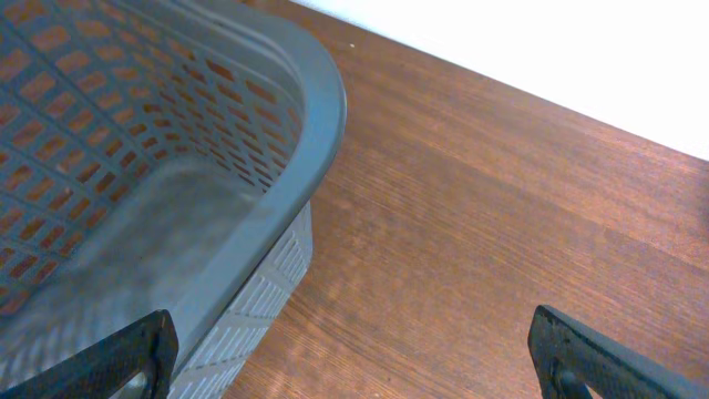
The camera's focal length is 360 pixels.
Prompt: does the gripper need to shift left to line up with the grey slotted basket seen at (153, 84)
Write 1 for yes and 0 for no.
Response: 1

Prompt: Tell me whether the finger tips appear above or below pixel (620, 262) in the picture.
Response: below

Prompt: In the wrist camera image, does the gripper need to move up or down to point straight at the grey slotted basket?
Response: up

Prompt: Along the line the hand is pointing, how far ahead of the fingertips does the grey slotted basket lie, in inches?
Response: approximately 11.4in

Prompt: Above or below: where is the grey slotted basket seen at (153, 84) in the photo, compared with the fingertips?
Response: above

